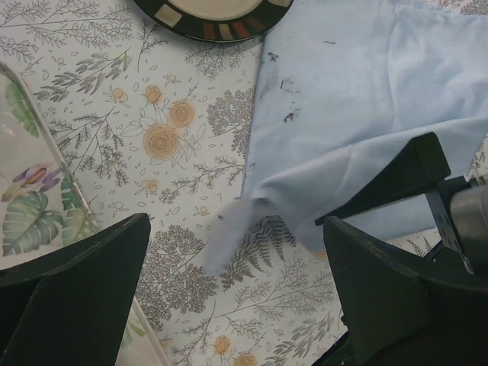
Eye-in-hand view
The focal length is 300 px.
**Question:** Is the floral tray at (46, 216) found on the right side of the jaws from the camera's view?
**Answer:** no

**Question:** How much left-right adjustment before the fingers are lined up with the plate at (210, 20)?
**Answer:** I'd say 3.2 centimeters to the left.

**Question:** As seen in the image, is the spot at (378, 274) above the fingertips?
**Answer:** No.

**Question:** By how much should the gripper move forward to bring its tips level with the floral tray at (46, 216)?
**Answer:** 9.0 centimeters more.

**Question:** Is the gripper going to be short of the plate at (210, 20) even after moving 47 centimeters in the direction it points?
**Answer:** no

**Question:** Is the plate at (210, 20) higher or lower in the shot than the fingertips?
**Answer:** The plate at (210, 20) is higher in the shot.

